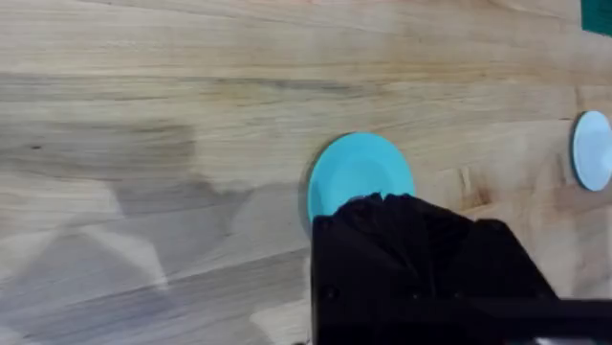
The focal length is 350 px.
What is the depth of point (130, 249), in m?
0.223
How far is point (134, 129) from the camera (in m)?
0.225
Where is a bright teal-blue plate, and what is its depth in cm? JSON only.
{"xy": [356, 172], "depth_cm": 30.3}
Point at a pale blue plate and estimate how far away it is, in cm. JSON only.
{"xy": [592, 151], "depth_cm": 49.8}
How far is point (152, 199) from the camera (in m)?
0.230
